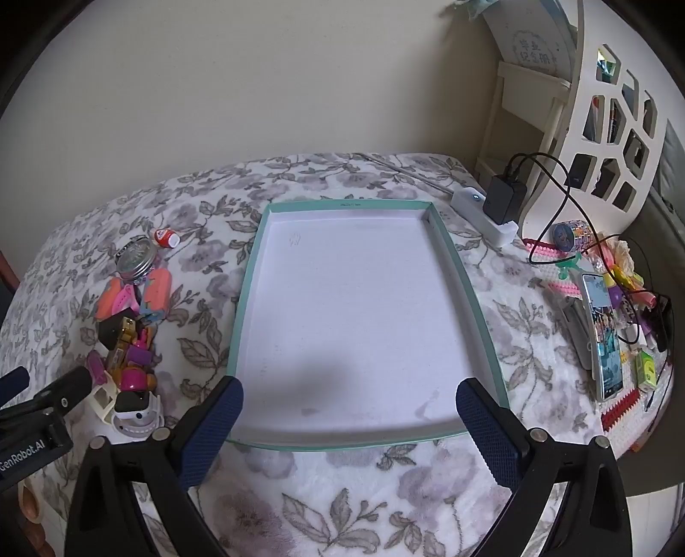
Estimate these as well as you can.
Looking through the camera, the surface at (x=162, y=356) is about 22.9cm away.
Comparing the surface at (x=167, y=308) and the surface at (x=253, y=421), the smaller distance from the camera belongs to the surface at (x=253, y=421).
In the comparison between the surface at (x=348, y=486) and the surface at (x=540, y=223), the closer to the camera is the surface at (x=348, y=486).
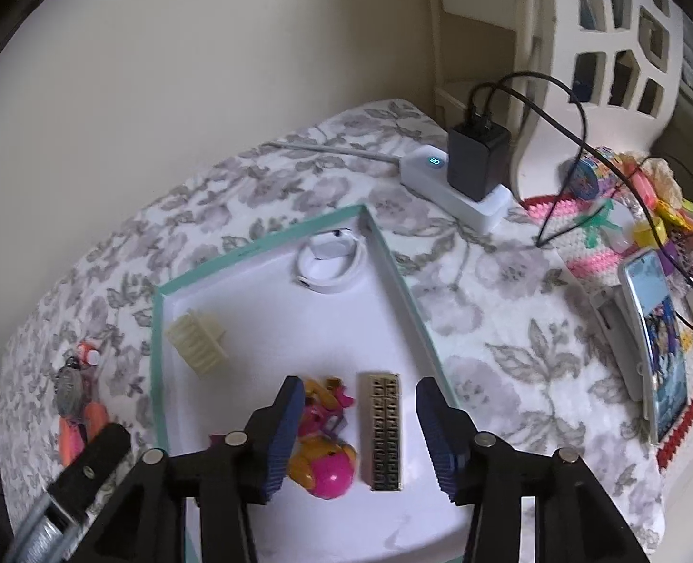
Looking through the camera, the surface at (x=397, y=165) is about 32.5cm away.
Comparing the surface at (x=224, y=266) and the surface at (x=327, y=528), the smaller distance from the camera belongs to the surface at (x=327, y=528).
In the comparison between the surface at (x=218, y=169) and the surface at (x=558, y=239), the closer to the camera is the surface at (x=558, y=239).
